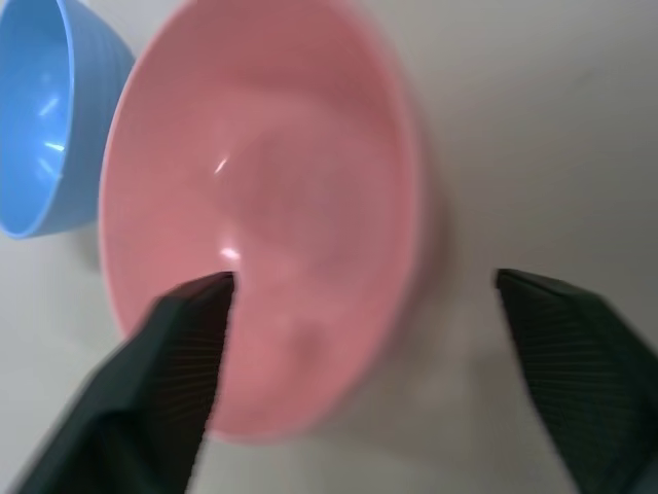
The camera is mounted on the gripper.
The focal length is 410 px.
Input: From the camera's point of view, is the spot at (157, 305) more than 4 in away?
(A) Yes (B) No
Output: B
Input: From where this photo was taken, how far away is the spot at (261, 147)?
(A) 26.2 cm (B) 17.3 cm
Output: B
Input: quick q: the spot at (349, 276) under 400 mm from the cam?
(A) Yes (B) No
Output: A
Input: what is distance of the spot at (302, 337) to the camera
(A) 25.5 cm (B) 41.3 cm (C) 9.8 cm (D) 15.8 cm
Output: D
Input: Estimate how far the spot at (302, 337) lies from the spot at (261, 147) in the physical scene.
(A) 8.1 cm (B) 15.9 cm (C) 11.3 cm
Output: A
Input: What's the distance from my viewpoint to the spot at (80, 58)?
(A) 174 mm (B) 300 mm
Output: A
